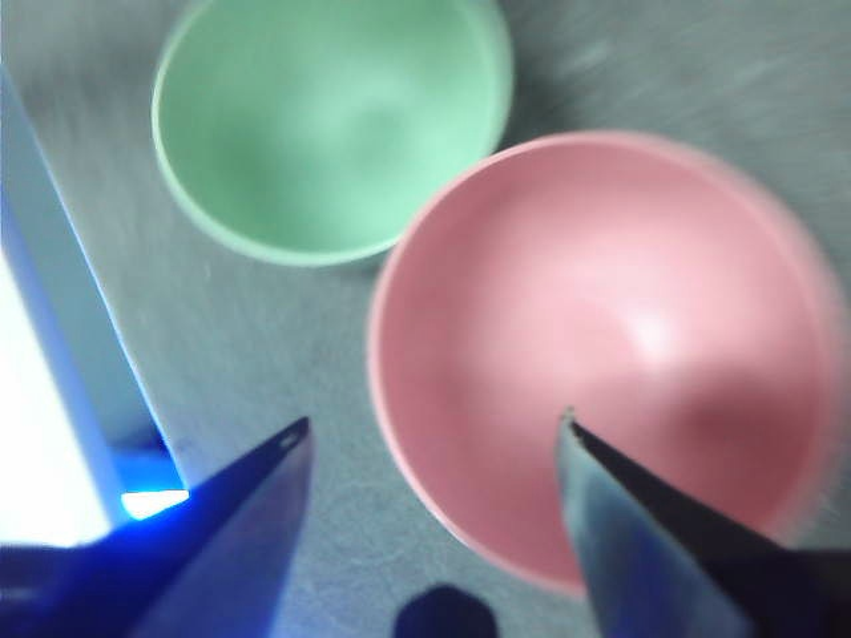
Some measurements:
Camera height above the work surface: 10.9 in.
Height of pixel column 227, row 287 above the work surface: 0.0 in.
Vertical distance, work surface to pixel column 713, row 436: 1.4 in.
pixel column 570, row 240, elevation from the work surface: 1.5 in.
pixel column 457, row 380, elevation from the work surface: 1.4 in.
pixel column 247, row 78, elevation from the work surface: 1.2 in.
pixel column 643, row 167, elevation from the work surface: 3.0 in.
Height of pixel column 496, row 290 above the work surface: 1.3 in.
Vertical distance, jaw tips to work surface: 5.6 in.
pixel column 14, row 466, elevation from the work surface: 0.0 in.
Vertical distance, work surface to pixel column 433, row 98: 0.7 in.
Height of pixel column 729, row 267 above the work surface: 2.2 in.
